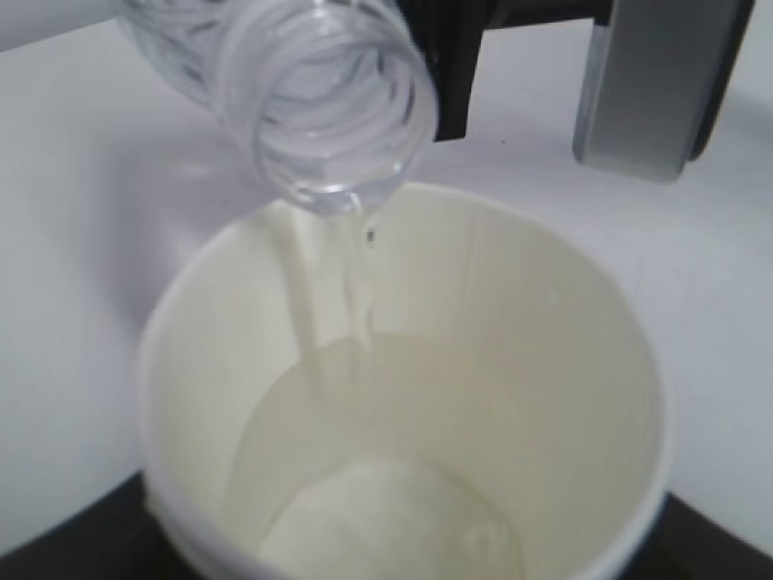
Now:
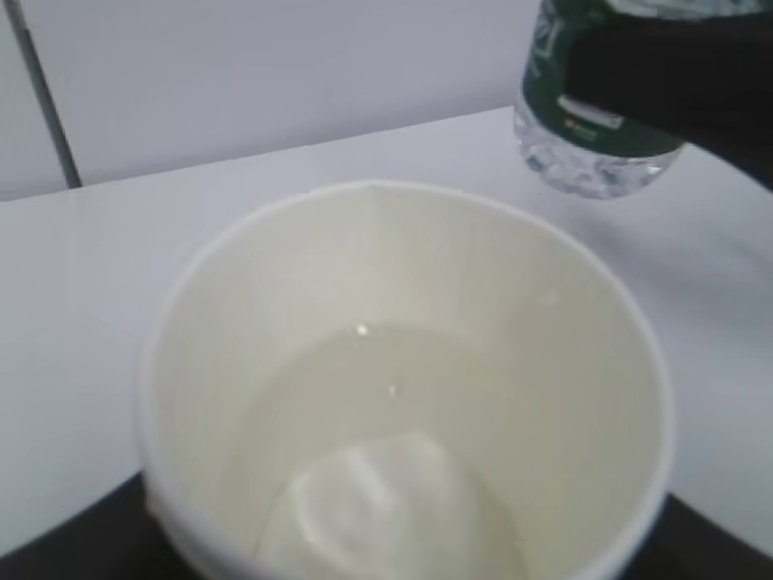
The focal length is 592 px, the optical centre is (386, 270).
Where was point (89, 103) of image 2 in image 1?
out of view
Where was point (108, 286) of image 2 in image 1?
out of view
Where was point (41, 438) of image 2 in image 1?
out of view
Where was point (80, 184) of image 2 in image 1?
out of view
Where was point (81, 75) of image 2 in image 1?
out of view
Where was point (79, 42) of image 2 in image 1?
out of view
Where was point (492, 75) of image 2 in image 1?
out of view
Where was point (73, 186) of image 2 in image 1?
out of view
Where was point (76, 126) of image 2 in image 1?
out of view
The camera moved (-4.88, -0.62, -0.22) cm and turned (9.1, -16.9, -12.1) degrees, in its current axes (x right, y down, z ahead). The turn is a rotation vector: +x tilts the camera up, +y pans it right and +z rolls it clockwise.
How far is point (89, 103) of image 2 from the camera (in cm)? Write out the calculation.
In image 1: out of view, so can't triangulate
Depth by eye ≈ 35.6 cm
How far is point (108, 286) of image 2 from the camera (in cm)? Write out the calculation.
In image 1: out of view, so can't triangulate
Depth by eye ≈ 29.3 cm
